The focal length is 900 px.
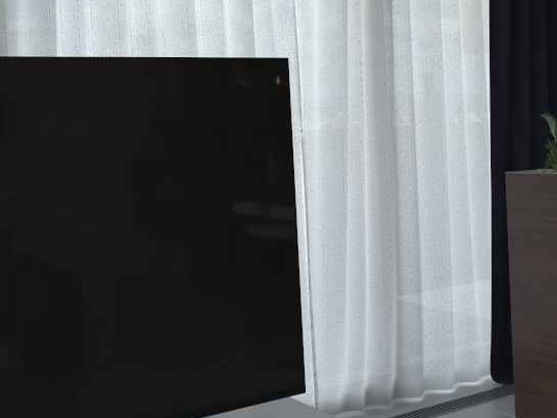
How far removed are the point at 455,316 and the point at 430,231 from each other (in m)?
0.40

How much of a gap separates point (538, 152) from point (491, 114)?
1.08ft

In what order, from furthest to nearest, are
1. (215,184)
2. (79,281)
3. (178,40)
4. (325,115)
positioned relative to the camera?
(325,115)
(178,40)
(215,184)
(79,281)

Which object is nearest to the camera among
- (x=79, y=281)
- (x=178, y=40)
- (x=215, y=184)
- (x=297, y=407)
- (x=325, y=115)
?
(x=79, y=281)

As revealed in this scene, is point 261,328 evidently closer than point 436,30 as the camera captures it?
Yes

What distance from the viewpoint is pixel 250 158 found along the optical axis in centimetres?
183

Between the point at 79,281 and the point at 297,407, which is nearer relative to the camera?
the point at 79,281

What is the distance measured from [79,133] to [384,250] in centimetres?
213

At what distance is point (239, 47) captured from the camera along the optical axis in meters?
3.28

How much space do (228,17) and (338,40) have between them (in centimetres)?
44

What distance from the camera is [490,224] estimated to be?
12.7ft

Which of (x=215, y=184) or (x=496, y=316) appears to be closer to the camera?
(x=215, y=184)

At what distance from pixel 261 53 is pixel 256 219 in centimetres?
161

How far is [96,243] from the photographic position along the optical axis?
169 centimetres

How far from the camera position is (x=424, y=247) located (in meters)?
3.78

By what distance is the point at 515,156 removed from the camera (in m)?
3.92

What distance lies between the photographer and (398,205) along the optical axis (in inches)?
145

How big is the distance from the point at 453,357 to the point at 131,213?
241 centimetres

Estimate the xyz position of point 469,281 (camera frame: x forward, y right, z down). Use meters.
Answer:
(3.84, 0.82, 0.31)

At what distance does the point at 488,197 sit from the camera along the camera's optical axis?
3.85 m

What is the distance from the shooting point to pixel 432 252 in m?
3.77

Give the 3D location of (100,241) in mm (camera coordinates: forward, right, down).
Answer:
(1695, -321, 58)

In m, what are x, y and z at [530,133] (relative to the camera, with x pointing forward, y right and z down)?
(3.89, 1.11, -0.33)
